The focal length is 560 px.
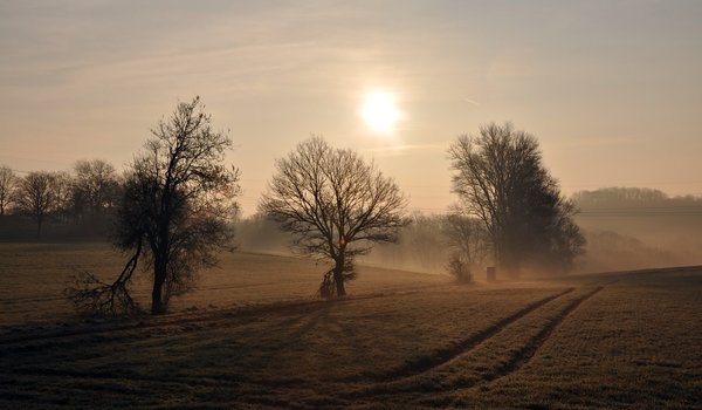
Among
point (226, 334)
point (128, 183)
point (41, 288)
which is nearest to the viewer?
point (226, 334)

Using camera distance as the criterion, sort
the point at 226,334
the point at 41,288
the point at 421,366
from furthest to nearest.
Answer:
the point at 41,288 > the point at 226,334 > the point at 421,366

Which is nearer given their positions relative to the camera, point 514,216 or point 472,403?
point 472,403

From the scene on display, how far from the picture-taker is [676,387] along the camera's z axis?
51.0 feet

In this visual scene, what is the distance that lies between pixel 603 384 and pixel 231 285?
152 feet

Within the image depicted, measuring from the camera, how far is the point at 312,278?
7106cm

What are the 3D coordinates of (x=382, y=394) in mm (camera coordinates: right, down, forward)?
(867, 5283, 15711)

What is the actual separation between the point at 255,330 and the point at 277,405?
10.7 m

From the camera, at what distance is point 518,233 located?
209ft

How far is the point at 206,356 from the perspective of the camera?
63.8 ft

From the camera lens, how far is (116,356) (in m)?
19.5

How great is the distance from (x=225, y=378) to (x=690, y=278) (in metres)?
44.3

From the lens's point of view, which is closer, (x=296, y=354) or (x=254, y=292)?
(x=296, y=354)

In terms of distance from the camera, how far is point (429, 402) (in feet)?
48.8

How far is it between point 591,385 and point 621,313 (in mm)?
14760

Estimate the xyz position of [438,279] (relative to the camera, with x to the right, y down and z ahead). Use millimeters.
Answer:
(10887, 9280, 70188)

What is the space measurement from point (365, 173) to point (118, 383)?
29775 millimetres

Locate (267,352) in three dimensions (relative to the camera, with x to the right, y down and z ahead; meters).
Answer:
(-3.04, 5.33, 20.39)

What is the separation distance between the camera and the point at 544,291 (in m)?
42.2

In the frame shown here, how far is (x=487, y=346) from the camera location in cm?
2133

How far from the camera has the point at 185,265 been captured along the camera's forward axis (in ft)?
114

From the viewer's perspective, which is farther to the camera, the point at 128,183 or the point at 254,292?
the point at 254,292

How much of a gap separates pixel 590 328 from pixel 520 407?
1217cm
